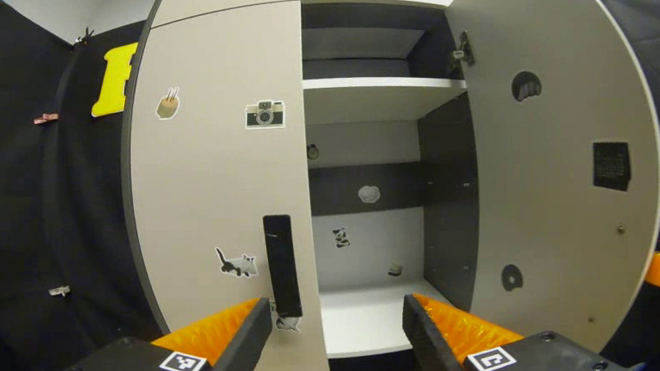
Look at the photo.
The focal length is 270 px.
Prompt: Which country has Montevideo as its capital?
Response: Montevideo is the capital of Uruguay.

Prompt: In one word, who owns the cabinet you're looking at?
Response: Unknown

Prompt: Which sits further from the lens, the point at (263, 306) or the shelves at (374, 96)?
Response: shelves at (374, 96)

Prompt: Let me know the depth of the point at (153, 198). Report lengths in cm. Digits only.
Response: 30.6

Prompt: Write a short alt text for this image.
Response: A robot gripper with orange fingers faces a pale cabinet decorated with stickers, with one side open to show its shelves.

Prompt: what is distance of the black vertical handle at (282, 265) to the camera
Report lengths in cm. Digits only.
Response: 28.4

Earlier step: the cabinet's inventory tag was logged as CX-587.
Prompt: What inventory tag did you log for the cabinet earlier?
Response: The inventory tag I logged for the cabinet was CX-587.

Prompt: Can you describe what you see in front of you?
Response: I see a tall, light-coloured cabinet with stickers on its surfaces and one door standing open. Its shelves look mostly empty, and dark fabric hangs to the left with a yellow shape on it. My gripper's black and orange fingers are at the bottom of the view.

